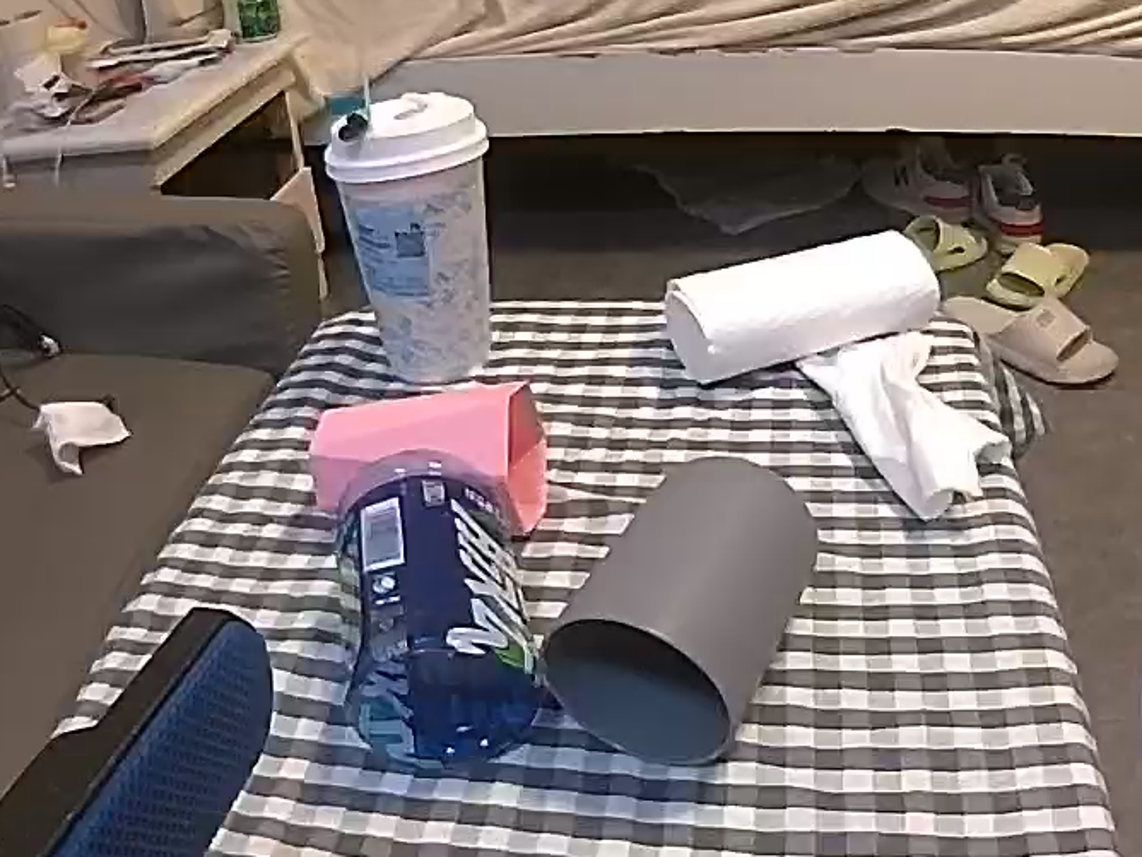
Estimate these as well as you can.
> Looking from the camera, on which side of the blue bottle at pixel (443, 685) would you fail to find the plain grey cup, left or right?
left
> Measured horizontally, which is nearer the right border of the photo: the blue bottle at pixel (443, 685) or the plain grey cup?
the plain grey cup
